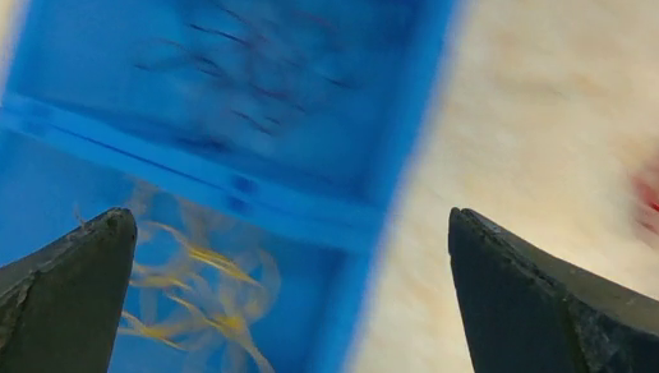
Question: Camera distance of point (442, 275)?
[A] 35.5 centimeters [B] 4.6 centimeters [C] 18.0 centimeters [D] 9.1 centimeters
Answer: [A]

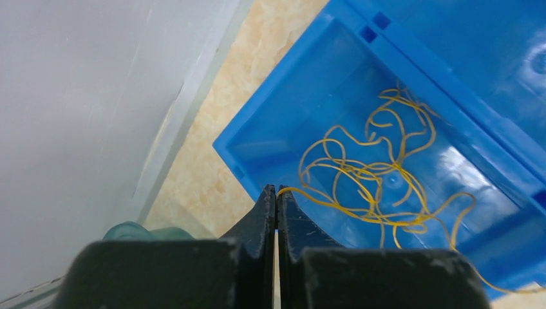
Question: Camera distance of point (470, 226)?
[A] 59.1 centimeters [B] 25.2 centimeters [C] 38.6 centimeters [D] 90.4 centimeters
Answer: [B]

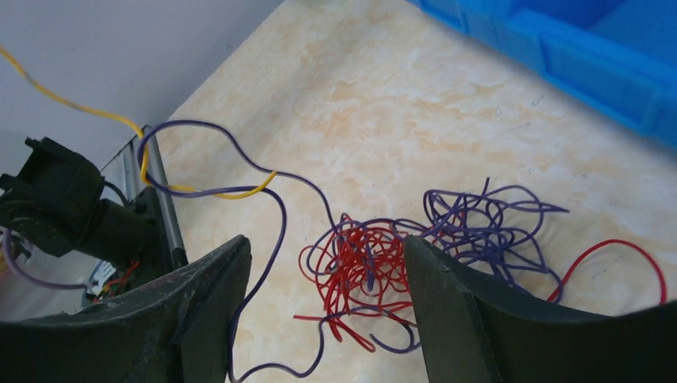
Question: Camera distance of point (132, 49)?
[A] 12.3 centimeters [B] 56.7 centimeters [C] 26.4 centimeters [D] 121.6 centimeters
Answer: [B]

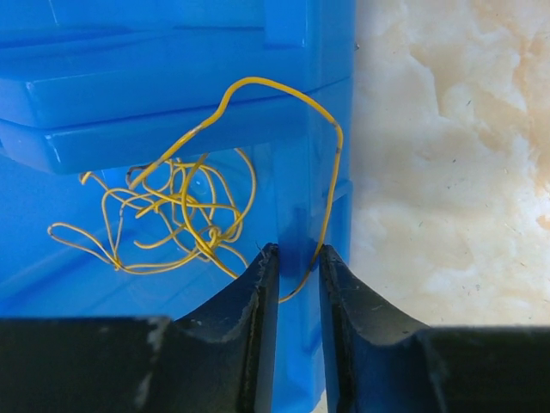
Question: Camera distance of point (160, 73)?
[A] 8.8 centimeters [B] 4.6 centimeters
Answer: [A]

